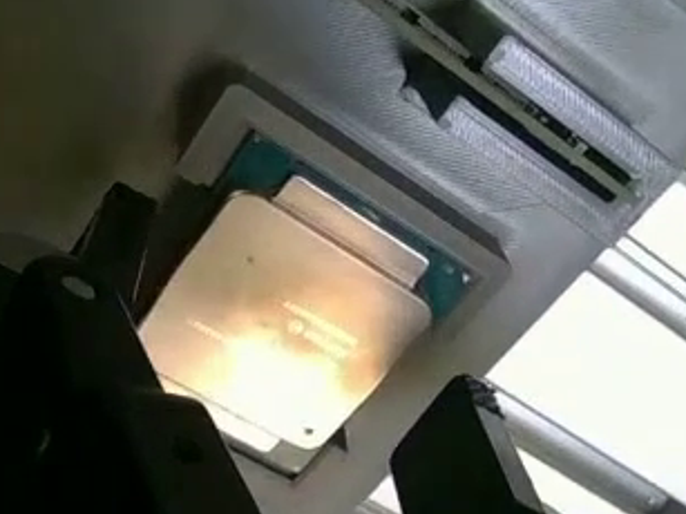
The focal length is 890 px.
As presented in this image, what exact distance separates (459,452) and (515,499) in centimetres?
1.7

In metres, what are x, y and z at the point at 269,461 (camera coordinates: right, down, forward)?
(-0.014, 0.040, 0.169)

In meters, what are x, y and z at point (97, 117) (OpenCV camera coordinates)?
(-0.041, -0.023, 0.146)

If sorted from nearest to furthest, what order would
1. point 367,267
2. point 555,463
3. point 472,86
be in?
point 472,86 → point 367,267 → point 555,463

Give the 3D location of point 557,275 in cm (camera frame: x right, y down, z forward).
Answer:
(3.9, 0.4, 16.7)

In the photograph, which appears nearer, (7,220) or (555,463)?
(7,220)

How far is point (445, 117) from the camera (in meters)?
0.128

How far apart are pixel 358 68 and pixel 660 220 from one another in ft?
0.222

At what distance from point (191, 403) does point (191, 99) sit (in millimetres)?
68

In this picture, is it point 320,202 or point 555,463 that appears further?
point 555,463

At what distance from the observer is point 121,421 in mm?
83

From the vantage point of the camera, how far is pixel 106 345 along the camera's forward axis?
0.098 metres

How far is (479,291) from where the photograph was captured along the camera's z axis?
15.9cm

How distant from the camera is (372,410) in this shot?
0.571 feet

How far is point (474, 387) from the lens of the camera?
0.488 ft

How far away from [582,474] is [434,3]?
113 millimetres

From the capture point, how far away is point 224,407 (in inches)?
6.18

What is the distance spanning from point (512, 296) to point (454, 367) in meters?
0.018

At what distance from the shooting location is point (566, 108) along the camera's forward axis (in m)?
0.129

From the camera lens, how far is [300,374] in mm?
156

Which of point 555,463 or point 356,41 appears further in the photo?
point 555,463

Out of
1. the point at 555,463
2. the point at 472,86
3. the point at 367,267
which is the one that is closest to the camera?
the point at 472,86

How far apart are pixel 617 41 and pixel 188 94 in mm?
69
